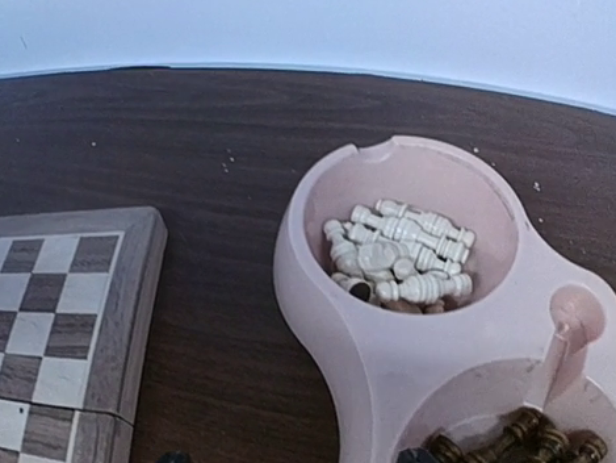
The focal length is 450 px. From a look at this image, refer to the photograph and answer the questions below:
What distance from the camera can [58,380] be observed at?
210 millimetres

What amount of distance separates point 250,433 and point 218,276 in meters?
0.104

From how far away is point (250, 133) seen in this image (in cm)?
37.2

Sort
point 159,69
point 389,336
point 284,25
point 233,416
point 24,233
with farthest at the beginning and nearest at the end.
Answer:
point 159,69
point 284,25
point 24,233
point 233,416
point 389,336

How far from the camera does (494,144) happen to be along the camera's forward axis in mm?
353

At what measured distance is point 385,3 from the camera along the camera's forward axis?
15.43 inches

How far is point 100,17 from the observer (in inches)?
17.84

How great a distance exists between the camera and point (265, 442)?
0.214 metres

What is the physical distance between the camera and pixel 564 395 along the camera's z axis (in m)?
0.185

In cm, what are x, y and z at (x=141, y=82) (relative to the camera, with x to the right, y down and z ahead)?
(-18.1, -16.4, 44.5)

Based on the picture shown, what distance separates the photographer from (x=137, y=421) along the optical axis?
22.1 centimetres

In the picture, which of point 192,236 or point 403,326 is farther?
point 192,236

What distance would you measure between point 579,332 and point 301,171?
0.737ft

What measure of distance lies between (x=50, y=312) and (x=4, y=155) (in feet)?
0.824

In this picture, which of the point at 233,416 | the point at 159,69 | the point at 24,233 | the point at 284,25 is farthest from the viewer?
the point at 159,69

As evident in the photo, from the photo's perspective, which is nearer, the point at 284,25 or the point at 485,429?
the point at 485,429

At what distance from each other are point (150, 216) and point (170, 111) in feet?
0.525

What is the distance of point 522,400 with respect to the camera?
0.199m

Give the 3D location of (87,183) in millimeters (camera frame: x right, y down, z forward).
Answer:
(-187, -41, 346)

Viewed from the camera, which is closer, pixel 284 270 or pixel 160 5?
pixel 284 270

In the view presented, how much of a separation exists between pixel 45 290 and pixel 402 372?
0.220 meters

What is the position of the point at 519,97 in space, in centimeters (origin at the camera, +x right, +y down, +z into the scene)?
(21.2, -13.3, 39.9)

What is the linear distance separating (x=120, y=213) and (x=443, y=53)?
1.128ft
